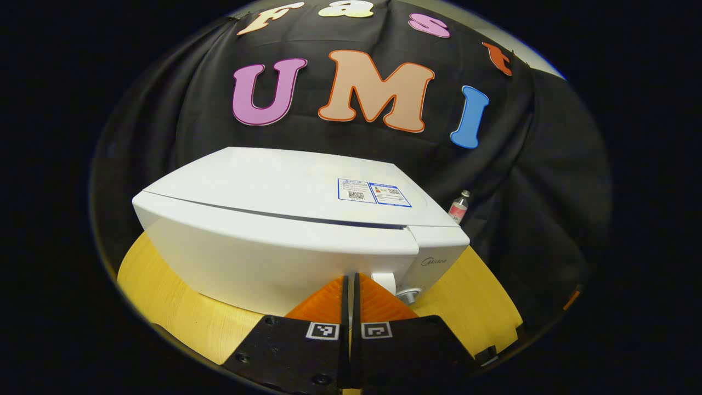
Q: I'd like the distance from the camera to the white microwave oven located at (285,231). (Unit: cm) Just the number.
A: 12.1
Q: how about the white handle located at (384,280), is it farther than 6 cm from the camera
A: Yes.
Q: Is the small bottle located at (458,207) or is the round knob located at (409,295) the farther one from the camera?
A: small bottle
Q: I want to know how far the spot at pixel (337,173) is from the camera. (Unit: cm) Just the number.
A: 24.2
Q: Can you estimate how far the round knob located at (409,295) is from the white microwave oven located at (285,231), in cm? Just the number.
A: 17.2
Q: Figure out the depth difference between the spot at pixel (434,168) and the closer spot at pixel (321,306)
(Unit: cm) Just the number.
A: 50.7
Q: The spot at pixel (486,227): less than 34 cm from camera?
A: No.
Q: How far does the spot at pixel (321,306) sit from the small bottle located at (458,207), in cm? Just the number.
A: 55.1
